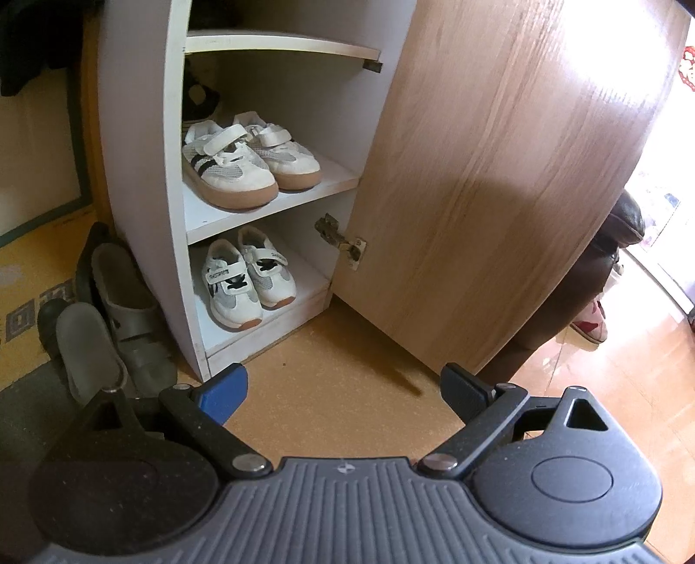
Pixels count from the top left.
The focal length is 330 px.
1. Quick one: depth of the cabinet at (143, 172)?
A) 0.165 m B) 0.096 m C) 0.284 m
C
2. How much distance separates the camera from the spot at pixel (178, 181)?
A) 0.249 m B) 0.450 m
A
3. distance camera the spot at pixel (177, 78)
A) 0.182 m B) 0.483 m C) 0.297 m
A
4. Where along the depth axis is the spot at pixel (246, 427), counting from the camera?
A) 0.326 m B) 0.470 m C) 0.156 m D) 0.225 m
B
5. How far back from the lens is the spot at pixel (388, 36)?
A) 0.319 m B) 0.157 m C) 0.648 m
A
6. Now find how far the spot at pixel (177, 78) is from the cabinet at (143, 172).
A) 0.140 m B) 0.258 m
A
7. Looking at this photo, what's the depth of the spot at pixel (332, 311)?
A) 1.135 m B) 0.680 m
B
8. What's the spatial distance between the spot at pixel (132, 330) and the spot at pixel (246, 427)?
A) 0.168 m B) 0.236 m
B
